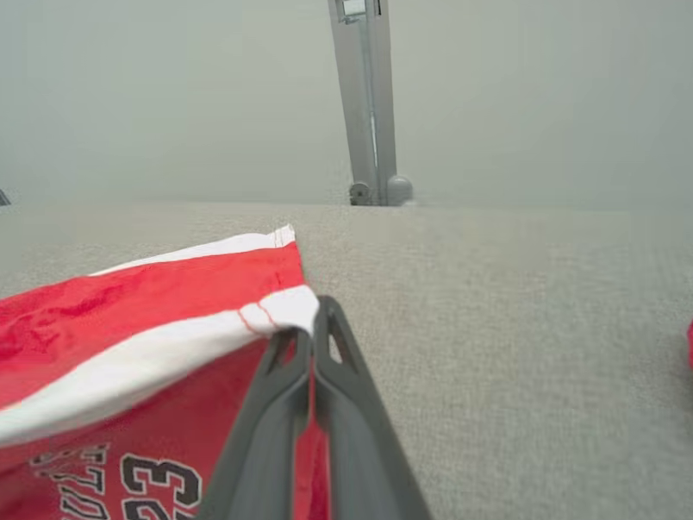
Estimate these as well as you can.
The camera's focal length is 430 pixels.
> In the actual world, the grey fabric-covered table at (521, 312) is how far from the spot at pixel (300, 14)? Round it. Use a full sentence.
The actual distance between the grey fabric-covered table at (521, 312) and the spot at pixel (300, 14) is close to 51 centimetres.
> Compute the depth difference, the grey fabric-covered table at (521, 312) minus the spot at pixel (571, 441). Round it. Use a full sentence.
The depth offset of the grey fabric-covered table at (521, 312) relative to the spot at pixel (571, 441) is 7 centimetres.
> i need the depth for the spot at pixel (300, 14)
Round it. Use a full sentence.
The spot at pixel (300, 14) appears at a camera distance of 58 centimetres.
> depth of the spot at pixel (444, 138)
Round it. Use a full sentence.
The range from the camera to the spot at pixel (444, 138) is 64 centimetres.
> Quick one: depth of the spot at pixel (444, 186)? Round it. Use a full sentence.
Seen from the camera, the spot at pixel (444, 186) lies at a depth of 69 centimetres.
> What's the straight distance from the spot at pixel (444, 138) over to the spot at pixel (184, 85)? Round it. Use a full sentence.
A string stretched from the spot at pixel (444, 138) to the spot at pixel (184, 85) would measure 43 centimetres.
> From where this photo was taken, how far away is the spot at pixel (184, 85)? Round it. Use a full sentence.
The distance between the lens and the spot at pixel (184, 85) is 69 centimetres.
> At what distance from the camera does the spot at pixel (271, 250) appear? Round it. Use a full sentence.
From the lens, the spot at pixel (271, 250) is about 34 centimetres away.
